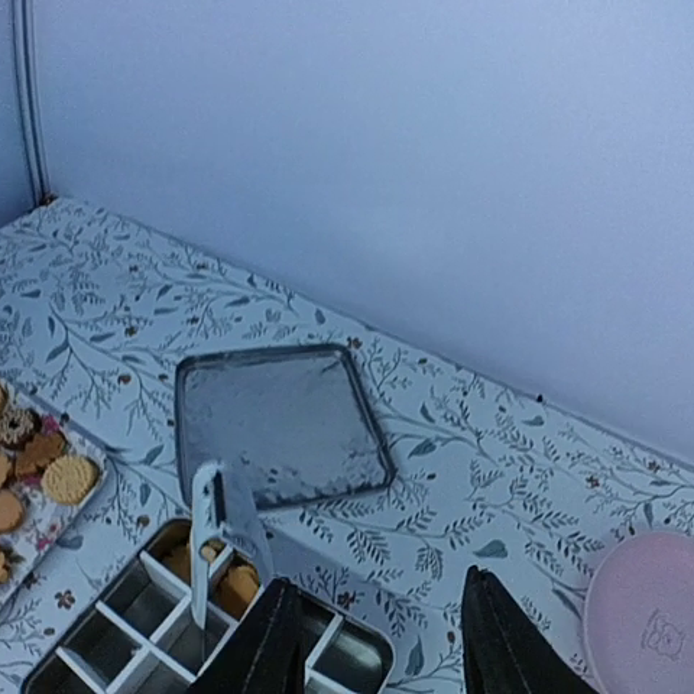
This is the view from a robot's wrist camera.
In the image, the pink plate near (671, 628) is, relative to the floral tray near (25, 545), on the right.
best vertical move in the frame to get away from the pink plate near (671, 628): up
